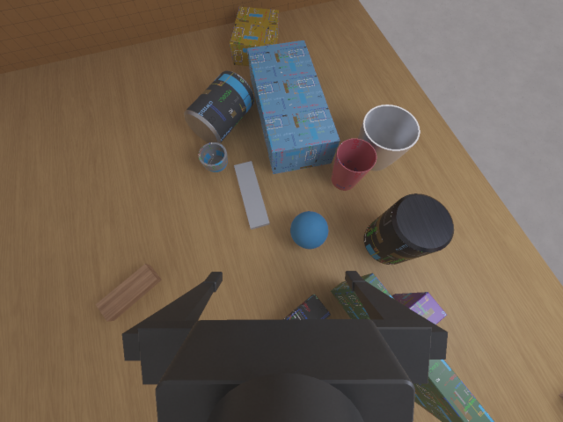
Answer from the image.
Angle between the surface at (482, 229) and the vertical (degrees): 90
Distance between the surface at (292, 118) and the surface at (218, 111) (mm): 120
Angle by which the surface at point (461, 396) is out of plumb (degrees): 90
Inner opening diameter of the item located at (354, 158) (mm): 56
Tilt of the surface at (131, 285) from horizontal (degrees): 0
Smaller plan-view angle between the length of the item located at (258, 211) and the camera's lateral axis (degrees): 74
